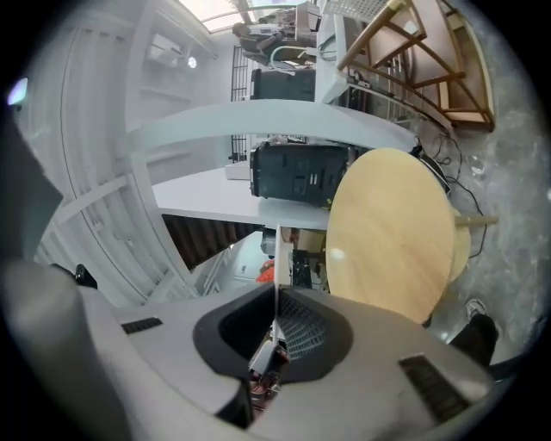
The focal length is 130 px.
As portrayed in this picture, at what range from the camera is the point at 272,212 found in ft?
4.50

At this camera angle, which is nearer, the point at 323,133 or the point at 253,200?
the point at 323,133

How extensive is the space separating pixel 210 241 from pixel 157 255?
108.0cm

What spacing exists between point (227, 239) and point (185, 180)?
1610 mm

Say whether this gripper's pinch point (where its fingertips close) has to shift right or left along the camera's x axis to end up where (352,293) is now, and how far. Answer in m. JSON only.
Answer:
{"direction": "right", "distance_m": 0.264}

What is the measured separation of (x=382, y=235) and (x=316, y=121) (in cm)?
72.2

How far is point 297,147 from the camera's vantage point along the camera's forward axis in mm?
1099

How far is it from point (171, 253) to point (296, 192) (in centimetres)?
202.9

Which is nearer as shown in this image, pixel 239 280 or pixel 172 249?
pixel 172 249

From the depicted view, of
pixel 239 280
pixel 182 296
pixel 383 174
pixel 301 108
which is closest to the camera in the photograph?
pixel 383 174

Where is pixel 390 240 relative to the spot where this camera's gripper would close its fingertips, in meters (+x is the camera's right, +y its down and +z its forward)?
(0.277, 0.004, 0.139)

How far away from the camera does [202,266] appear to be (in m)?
2.56

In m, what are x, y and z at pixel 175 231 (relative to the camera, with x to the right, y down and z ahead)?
(-1.627, 0.238, 1.790)

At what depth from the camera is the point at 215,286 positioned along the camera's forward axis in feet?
9.77

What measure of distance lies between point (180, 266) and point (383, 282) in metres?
2.57

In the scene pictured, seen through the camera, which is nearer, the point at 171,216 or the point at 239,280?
the point at 171,216

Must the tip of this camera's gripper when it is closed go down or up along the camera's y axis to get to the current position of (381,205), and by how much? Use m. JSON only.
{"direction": "up", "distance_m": 0.082}

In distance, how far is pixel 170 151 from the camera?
4.63m

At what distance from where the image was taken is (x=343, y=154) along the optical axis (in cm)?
104.1

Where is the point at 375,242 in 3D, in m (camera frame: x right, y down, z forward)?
(0.270, 0.070, 0.298)

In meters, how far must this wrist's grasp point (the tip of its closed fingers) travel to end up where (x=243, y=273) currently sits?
4.15

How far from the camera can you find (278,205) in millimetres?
1520

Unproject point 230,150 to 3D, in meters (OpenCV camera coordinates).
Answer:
(-2.274, -3.312, 5.891)

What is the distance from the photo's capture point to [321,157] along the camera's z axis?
1.07m

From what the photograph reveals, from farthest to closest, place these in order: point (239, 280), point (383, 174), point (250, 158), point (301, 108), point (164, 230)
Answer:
point (239, 280) → point (164, 230) → point (250, 158) → point (301, 108) → point (383, 174)

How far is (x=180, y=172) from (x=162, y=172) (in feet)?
3.02

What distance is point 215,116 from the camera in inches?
26.46
